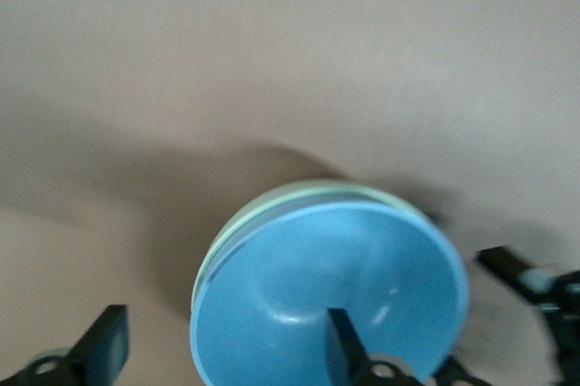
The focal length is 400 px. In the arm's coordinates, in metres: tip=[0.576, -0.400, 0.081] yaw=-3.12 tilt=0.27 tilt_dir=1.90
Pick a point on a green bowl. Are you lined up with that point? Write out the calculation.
Green bowl: pixel (331, 191)
Spot straight below the gripper: (223, 258)
Error right in the image ≈ 0.052 m
Error up in the image ≈ 0.046 m
Image right, in the arm's axes = (cos(yaw), sin(yaw)) = (cos(-3.12), sin(-3.12)) = (-1.000, -0.022)
Image up, in the arm's axes = (-sin(yaw), cos(yaw)) = (0.022, -1.000)
Move = error right × image right + error up × image up = 0.052 × (-1.000, -0.022) + 0.046 × (0.022, -1.000) = (-0.051, -0.047) m
New position = tip + move = (0.576, -0.400) + (-0.051, -0.047) = (0.525, -0.447) m
Distance to move = √((-0.051)² + (-0.047)²) = 0.069 m
Lined up (within 0.02 m)? 0.069 ≥ 0.02, so no
